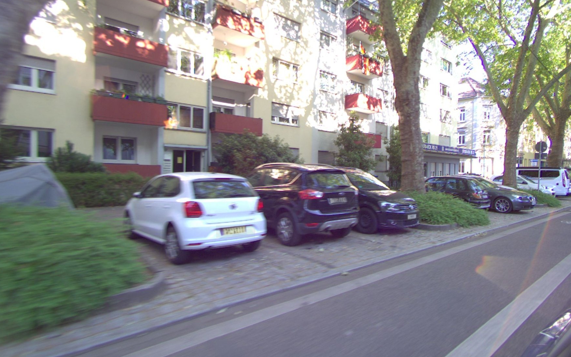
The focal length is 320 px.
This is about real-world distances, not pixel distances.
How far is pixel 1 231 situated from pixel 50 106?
11773mm

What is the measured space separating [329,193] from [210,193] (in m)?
2.39

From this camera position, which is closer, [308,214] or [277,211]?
[308,214]

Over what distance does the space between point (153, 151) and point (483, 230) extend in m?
14.6

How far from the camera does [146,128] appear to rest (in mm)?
16776

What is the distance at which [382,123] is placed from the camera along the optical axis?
92.7 feet

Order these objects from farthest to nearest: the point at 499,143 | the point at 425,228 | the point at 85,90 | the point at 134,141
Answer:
the point at 499,143 > the point at 134,141 > the point at 85,90 > the point at 425,228

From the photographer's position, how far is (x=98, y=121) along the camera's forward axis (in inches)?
566

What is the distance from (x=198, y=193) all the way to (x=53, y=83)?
40.4ft

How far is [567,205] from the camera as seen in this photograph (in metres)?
16.3

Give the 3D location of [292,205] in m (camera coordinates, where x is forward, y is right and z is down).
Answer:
(6.56, 0.14, 0.53)

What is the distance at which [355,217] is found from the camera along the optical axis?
6.91 m

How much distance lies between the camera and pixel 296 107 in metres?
21.8

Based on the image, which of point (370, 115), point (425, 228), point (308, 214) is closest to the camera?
point (308, 214)

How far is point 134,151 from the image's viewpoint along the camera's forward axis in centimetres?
1664

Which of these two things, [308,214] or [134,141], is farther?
[134,141]

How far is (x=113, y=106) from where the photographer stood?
14.0 meters

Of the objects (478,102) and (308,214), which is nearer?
(308,214)

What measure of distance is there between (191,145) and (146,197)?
10991mm

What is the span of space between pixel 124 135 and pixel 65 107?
293 cm

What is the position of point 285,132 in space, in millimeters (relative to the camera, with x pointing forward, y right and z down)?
(21053, -16, -2904)

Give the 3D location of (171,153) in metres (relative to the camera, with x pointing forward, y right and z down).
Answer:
(16.78, -5.88, -1.23)

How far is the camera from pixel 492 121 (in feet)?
154
